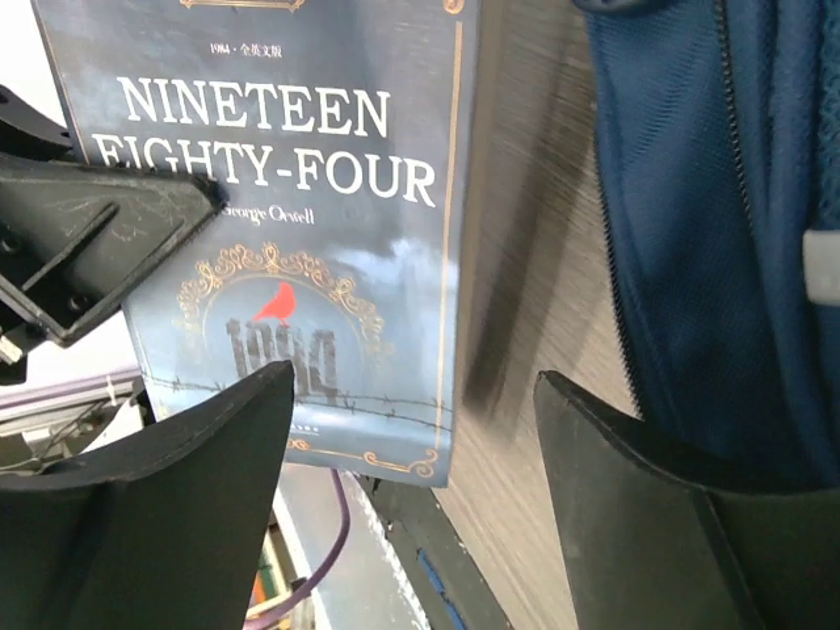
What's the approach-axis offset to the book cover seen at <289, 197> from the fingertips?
approx. 0.060 m
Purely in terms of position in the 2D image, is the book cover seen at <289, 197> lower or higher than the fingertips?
higher
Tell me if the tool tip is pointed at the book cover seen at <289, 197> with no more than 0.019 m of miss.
no
